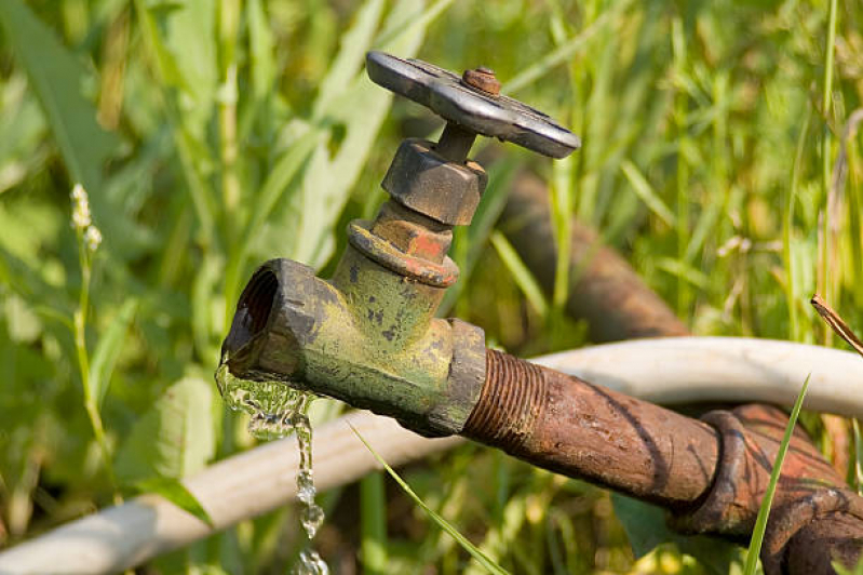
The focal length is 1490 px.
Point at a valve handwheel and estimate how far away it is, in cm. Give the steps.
Location: (470, 106)
Opposite edges: (366, 63), (574, 149)
Size in pixels = √((574 − 366)² + (149 − 63)²) = 225 px
Actual size ≈ 6.0 cm
Distance = focal length × actual size ÷ size in pixels = 1490 × 6.0 ÷ 225 = 39.7 cm
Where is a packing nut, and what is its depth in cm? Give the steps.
Location: (434, 183)
Opposite edges: (390, 164), (479, 203)
Size in pixels = √((479 − 390)² + (203 − 164)²) = 97 px
Actual size ≈ 2.7 cm
Distance = focal length × actual size ÷ size in pixels = 1490 × 2.7 ÷ 97 = 41.5 cm
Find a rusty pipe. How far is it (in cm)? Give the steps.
Location: (594, 432)
Opposite edges: (480, 396), (713, 476)
Size in pixels = √((713 − 480)² + (476 − 396)²) = 246 px
Actual size ≈ 7.4 cm
Distance = focal length × actual size ÷ size in pixels = 1490 × 7.4 ÷ 246 = 44.8 cm
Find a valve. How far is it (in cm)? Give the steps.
Location: (394, 269)
Opposite edges: (329, 396), (491, 71)
Size in pixels = √((491 − 329)² + (396 − 71)²) = 363 px
Actual size ≈ 10.1 cm
Distance = focal length × actual size ÷ size in pixels = 1490 × 10.1 ÷ 363 = 41.5 cm
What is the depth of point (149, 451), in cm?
55.0
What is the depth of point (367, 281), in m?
0.416
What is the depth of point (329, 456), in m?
0.524
